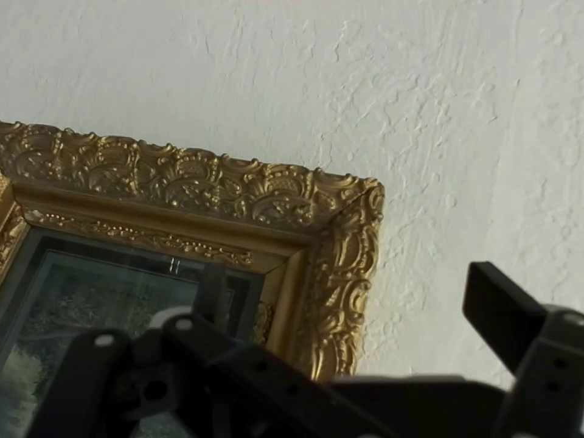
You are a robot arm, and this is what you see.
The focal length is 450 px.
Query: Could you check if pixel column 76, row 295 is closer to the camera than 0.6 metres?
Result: yes
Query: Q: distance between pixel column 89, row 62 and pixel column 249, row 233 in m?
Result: 0.230
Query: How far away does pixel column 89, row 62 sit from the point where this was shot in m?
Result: 0.378
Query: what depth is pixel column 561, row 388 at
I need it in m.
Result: 0.087
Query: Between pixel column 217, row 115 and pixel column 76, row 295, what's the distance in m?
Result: 0.167
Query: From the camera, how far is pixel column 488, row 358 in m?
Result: 0.267
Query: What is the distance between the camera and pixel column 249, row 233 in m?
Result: 0.279
